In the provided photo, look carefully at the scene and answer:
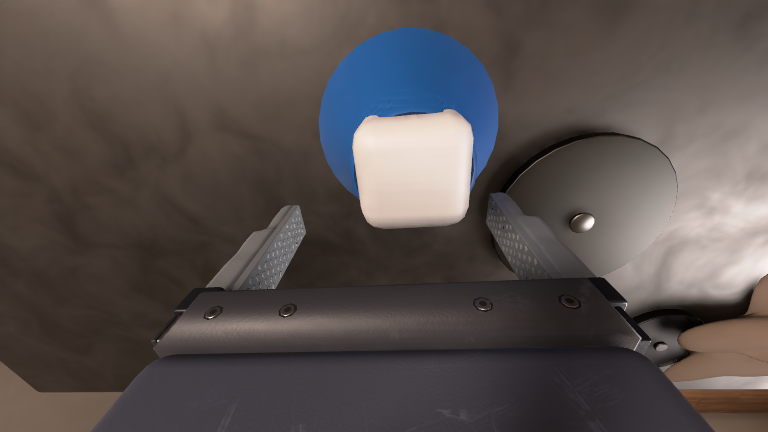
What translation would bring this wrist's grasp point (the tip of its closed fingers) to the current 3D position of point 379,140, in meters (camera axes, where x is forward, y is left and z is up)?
(-0.106, 0.006, 0.015)

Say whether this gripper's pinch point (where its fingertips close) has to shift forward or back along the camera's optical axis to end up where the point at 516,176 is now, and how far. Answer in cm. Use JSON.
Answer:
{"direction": "forward", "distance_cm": 4.5}

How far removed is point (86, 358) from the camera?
0.363 meters

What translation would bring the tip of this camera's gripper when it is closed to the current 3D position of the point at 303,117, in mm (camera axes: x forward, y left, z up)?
(38, 65, 72)

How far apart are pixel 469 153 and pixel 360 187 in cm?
2.6

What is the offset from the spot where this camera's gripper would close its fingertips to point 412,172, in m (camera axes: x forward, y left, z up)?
(-0.104, -0.001, 0.008)

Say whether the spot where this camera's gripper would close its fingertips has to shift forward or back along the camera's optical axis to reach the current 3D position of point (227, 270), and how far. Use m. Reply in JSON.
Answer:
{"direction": "back", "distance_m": 0.054}

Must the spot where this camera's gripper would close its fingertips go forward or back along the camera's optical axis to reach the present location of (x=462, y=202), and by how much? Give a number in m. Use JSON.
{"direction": "back", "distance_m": 0.099}

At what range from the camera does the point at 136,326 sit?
32.7cm

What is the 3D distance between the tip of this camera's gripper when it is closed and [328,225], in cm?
10.0

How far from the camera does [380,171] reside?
0.060 m

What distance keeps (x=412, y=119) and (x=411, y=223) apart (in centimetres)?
2.4

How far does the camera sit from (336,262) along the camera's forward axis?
0.267m

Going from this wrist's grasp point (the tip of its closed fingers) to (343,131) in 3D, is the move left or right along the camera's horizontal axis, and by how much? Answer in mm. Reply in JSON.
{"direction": "left", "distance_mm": 19}

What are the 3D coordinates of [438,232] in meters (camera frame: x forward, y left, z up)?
(0.245, -0.049, -0.015)

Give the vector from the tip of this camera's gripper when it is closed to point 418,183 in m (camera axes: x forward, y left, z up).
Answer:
(-0.102, -0.003, 0.006)

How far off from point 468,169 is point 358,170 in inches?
0.99

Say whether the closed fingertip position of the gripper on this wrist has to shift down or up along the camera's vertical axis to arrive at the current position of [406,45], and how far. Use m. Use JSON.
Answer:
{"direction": "up", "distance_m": 0.053}

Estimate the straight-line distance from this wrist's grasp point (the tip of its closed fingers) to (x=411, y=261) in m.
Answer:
0.110

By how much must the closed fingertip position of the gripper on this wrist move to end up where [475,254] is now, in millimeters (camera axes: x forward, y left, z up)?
(91, -81, -38)
